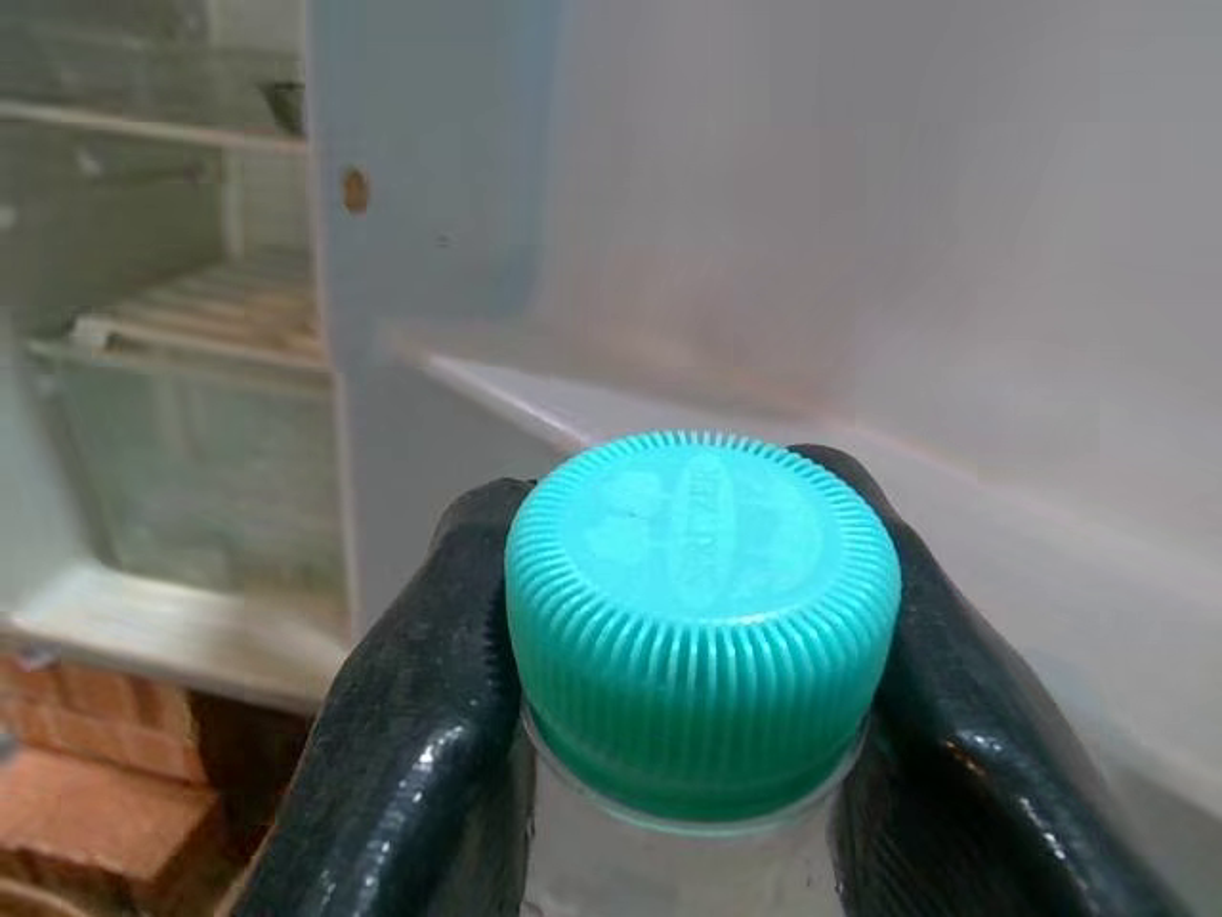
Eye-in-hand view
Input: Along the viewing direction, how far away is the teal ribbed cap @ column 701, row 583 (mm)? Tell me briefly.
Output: Roughly 59 mm from the viewpoint.
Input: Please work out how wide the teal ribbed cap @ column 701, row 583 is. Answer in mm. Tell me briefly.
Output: My estimate is 30 mm.
